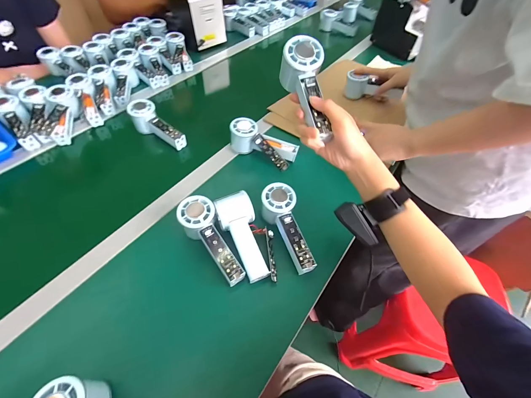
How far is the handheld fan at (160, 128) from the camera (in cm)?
56.7
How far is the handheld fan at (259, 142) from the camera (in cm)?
53.0
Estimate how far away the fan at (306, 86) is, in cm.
37.0
